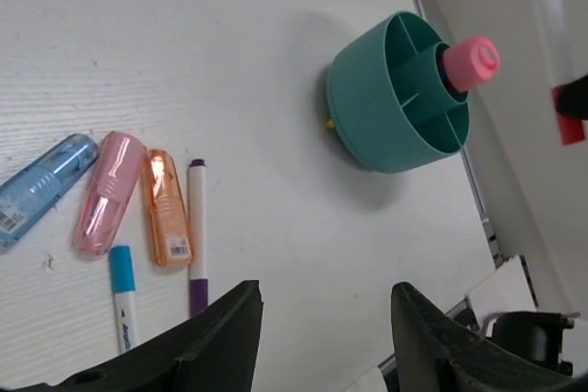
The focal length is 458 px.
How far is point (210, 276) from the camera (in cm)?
34.4
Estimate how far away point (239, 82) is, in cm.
40.1
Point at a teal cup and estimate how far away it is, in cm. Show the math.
Position in the image: (392, 93)
Endpoints: (371, 29), (419, 166)
Apparent size = √((419 − 371)² + (166 − 29)²) = 145 px
Physical size ≈ 13.7 cm
Distance = focal length × physical size ÷ apparent size = 458 × 13.7 ÷ 145 = 43.3 cm
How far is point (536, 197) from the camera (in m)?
0.715
